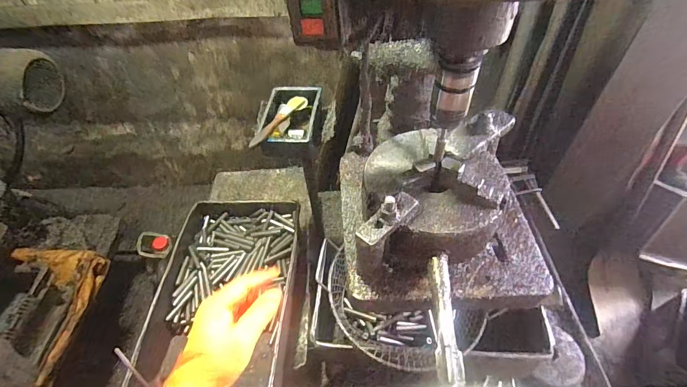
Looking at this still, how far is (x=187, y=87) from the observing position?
146.7cm

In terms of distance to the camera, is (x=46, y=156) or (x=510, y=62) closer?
(x=510, y=62)

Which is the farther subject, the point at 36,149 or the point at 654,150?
the point at 36,149

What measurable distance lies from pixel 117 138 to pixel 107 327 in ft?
2.770

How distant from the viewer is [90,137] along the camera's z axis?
1.650 metres

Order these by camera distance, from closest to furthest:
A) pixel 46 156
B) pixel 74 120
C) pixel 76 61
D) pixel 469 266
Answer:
pixel 469 266 < pixel 76 61 < pixel 74 120 < pixel 46 156

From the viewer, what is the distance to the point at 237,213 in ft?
3.277

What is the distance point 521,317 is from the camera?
90.9 cm

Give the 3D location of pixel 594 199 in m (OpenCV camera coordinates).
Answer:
(0.840, 0.017, 1.328)

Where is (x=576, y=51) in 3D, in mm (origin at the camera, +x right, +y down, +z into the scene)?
(728, -448, 1208)

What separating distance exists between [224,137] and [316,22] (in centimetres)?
142.8

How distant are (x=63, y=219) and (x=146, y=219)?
0.615 meters

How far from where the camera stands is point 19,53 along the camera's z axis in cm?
89.5

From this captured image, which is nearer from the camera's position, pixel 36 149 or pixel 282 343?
pixel 282 343

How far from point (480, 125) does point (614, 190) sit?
1016mm

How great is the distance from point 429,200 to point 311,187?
3.879 ft

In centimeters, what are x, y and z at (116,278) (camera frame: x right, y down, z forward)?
(-100.5, 37.3, 162.9)

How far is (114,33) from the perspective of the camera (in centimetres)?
130.4

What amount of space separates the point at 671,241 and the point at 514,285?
5.259 feet

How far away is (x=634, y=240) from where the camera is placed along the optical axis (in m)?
1.408

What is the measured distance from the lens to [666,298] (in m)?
1.538

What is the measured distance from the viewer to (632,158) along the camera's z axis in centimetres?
121.8

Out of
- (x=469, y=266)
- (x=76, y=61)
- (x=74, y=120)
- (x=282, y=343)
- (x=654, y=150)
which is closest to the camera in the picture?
(x=469, y=266)
